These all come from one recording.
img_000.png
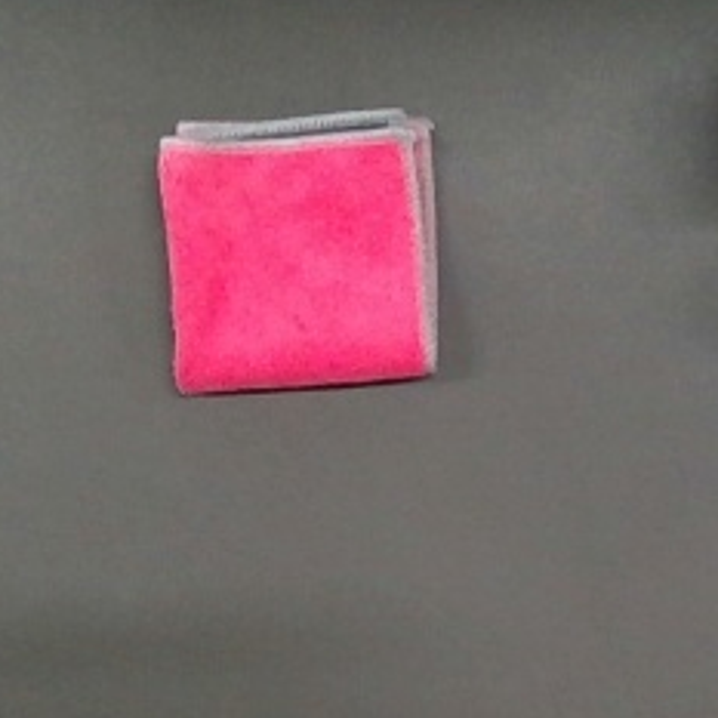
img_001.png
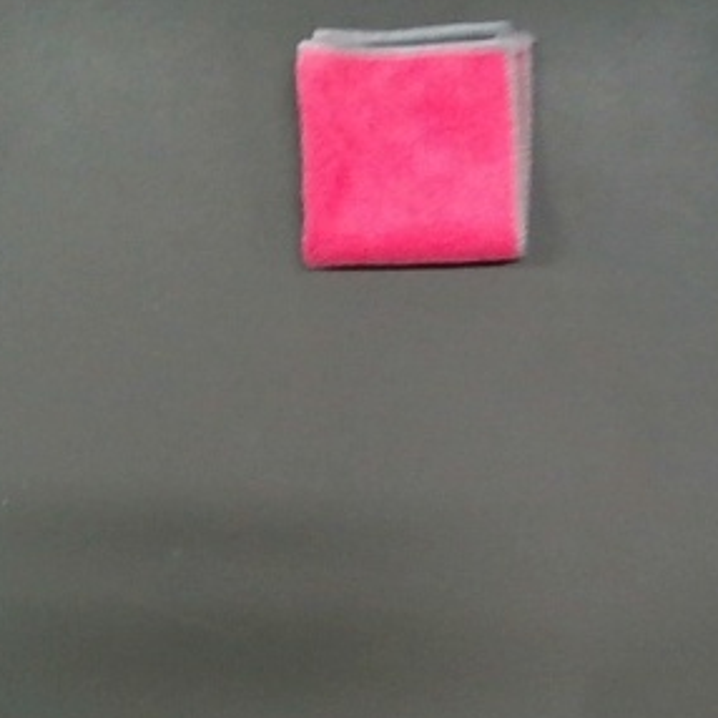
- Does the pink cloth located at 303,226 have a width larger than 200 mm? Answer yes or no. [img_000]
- No.
